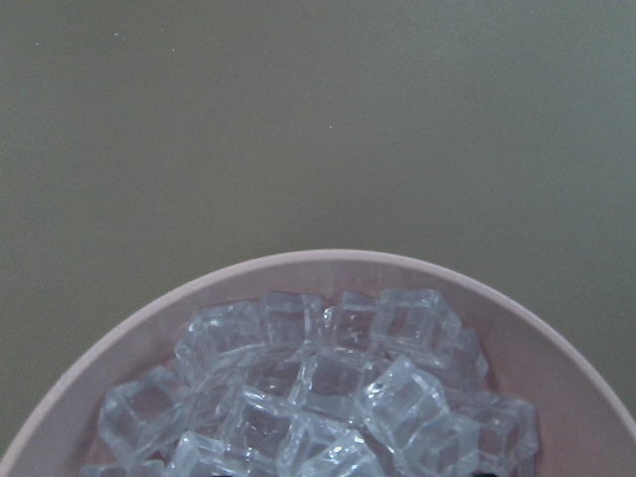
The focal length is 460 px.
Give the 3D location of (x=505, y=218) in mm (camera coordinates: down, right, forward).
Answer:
(-13, 102, 253)

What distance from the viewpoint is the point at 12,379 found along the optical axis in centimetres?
21.6

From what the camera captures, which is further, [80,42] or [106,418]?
[80,42]

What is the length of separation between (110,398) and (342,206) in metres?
0.15

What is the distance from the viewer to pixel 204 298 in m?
0.14

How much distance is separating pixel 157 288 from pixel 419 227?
13.9 cm

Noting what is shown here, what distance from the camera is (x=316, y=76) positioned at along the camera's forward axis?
264mm

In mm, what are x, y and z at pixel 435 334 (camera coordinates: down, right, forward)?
(32, 40, 157)

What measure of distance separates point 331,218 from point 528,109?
0.440ft

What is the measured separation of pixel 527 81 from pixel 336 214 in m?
0.14

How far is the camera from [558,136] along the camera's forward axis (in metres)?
0.27

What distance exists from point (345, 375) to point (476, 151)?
6.30 inches

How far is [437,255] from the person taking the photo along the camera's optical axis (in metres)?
0.24

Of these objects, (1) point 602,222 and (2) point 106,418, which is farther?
(1) point 602,222

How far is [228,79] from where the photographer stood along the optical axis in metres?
0.26

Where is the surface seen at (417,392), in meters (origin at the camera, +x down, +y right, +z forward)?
(0.050, 0.033, 0.153)

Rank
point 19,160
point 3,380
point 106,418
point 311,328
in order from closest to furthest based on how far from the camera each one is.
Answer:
point 106,418 < point 311,328 < point 3,380 < point 19,160

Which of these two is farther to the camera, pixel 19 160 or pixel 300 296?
pixel 19 160

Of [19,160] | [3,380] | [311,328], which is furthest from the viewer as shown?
[19,160]

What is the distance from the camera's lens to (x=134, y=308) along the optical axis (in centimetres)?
22.8

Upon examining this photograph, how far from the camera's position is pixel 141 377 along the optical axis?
0.15 m

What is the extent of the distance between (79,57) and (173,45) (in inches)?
2.03

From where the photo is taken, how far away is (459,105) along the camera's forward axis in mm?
266
